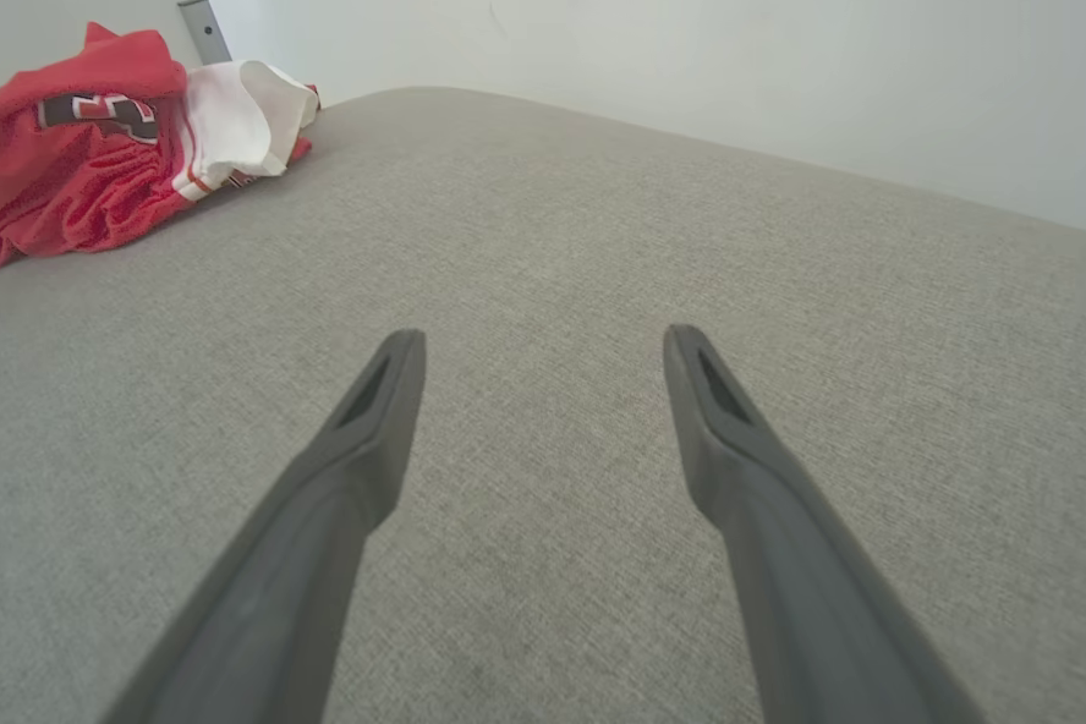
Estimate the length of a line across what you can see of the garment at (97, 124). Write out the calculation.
True size ≈ 10.7 cm
Opposite edges: (67, 58), (146, 233)
Size in pixels = √((146 - 67)² + (233 - 58)²) = 192 px
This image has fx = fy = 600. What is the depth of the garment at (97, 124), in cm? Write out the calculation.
Distance = focal length · true size / size in pixels = 600 · 10.7 / 192 = 33.4 cm
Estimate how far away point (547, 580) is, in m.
0.16
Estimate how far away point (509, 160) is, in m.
0.36
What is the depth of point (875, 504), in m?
0.17
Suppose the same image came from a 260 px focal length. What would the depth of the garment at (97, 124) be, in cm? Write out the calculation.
Distance = focal length · true size / size in pixels = 260 · 10.7 / 192 = 14.5 cm
